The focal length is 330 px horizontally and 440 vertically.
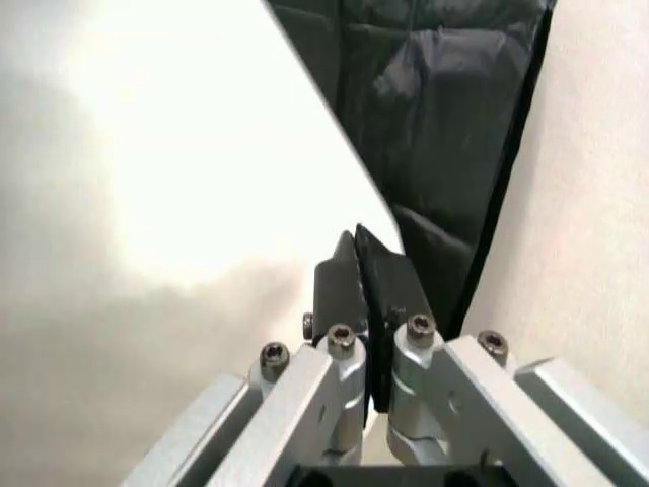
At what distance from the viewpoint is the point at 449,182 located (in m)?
0.27

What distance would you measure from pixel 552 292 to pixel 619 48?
140 millimetres

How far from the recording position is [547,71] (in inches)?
10.12

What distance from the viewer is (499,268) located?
0.29 metres

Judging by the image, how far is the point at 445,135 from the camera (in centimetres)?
26.6

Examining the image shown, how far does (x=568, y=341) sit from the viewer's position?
0.26m

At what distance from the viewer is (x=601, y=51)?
0.23 meters

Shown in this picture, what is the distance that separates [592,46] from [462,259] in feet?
0.48

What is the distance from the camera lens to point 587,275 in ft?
0.82

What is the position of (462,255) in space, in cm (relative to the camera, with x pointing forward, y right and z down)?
(26.1, 11.3, 0.6)

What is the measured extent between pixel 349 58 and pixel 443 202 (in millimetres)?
160

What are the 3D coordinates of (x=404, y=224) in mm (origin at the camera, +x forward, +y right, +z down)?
(297, 75, -14)

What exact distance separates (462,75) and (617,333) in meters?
0.19

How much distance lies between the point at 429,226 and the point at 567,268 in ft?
0.36

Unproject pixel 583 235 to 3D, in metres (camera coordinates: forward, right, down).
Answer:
(0.250, 0.202, -0.006)

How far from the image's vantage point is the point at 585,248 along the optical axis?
25.0 cm

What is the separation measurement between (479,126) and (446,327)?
0.12 metres

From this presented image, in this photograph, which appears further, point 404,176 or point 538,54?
point 404,176

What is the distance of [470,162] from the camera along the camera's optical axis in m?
0.26
